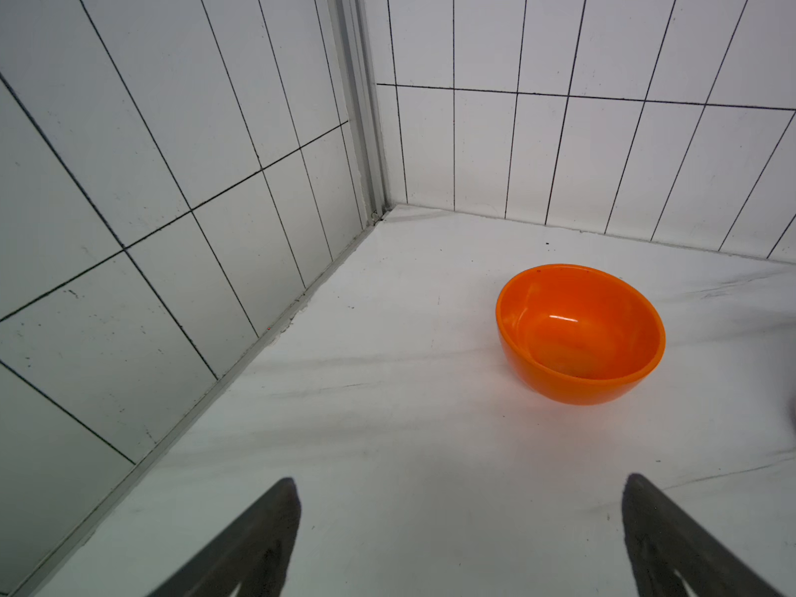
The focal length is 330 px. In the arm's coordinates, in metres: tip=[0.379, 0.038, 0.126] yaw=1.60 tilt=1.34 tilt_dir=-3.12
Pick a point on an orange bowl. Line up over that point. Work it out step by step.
Orange bowl: pixel (581, 336)
Going straight down, the gripper lands at: (443, 591)
Offset right in the image ≈ 0.115 m
Offset up in the image ≈ 0.153 m
Image right, in the arm's axes = (cos(yaw), sin(yaw)) = (cos(1.60), sin(1.60)) = (-0.029, 1.000)
Image up, in the arm's axes = (-sin(yaw), cos(yaw)) = (-1.000, -0.029)
Move = offset right × image right + offset up × image up = 0.115 × (-0.029, 1.000) + 0.153 × (-1.000, -0.029) = (-0.156, 0.111) m
Goal = tip + move = (0.379, 0.038) + (-0.156, 0.111) = (0.223, 0.149) m
Length of the move = √((-0.156)² + 0.111²) = 0.191 m
Lined up to begin with (within 0.02 m)? 0.191 ≥ 0.02, so no
